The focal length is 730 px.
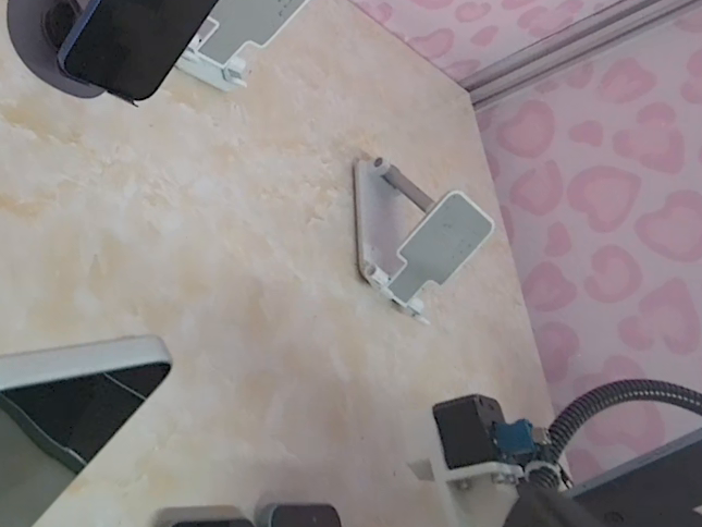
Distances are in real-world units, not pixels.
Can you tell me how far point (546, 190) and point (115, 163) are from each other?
2.172ft

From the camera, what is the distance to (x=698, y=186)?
89.3cm

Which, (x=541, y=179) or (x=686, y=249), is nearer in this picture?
(x=686, y=249)

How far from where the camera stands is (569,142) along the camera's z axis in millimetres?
971

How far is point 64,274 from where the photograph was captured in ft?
1.234

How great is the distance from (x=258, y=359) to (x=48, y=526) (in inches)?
7.24

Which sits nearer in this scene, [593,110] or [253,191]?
[253,191]

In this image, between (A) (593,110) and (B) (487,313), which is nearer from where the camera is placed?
(B) (487,313)

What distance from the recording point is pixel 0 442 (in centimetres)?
17.8

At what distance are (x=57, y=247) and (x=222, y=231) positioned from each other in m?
0.140

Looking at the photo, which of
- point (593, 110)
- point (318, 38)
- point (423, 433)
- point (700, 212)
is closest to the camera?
point (423, 433)

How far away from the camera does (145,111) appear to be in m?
0.463

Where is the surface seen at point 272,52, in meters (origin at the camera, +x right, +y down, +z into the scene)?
(-0.067, -0.170, 0.622)

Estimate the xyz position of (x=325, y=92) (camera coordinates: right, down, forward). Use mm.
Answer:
(-25, -148, 678)

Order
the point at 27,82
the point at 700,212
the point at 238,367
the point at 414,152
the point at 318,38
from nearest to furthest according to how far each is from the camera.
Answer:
the point at 27,82 → the point at 238,367 → the point at 318,38 → the point at 414,152 → the point at 700,212

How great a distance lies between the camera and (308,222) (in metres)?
0.591

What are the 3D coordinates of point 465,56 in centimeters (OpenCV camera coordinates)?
(13.9, -25.1, 97.6)

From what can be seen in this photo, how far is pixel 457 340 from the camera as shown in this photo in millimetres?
742

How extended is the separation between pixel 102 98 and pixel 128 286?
0.114 metres

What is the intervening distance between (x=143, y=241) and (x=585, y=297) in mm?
624

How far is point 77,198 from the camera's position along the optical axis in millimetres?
397

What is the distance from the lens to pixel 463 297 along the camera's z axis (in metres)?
0.774

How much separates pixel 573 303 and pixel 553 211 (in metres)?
0.101
